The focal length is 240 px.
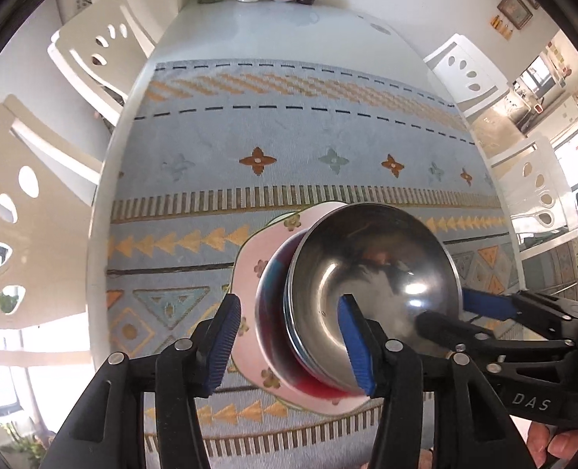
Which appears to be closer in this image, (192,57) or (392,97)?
(192,57)

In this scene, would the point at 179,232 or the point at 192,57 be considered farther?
the point at 192,57

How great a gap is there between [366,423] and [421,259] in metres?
0.21

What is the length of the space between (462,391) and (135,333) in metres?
0.26

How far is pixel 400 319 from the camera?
13.6 cm

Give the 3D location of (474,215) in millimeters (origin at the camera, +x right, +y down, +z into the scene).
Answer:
(335, -36, 331)

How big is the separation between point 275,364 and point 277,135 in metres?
0.27

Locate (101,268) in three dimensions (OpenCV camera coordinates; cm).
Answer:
(-20.8, 3.6, 20.0)

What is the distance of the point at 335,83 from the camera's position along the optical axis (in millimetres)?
362

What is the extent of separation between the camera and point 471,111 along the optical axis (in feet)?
1.89

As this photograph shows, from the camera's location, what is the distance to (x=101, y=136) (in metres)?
0.82

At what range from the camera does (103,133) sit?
0.82 metres

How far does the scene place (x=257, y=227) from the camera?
25.1 cm

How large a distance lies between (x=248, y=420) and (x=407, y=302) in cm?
19.1

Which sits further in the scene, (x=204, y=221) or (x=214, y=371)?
(x=204, y=221)

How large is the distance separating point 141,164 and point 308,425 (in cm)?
36.1

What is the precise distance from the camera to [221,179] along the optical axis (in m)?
0.26

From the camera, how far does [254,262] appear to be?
0.638ft

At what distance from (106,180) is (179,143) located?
110 millimetres

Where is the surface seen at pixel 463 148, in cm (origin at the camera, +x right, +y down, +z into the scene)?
(38.5, -19.2, 39.3)

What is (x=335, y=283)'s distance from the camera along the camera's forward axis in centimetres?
14.1

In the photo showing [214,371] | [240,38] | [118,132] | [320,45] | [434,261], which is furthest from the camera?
[320,45]

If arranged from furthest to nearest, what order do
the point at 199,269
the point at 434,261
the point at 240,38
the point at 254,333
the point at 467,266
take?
the point at 240,38, the point at 467,266, the point at 199,269, the point at 254,333, the point at 434,261
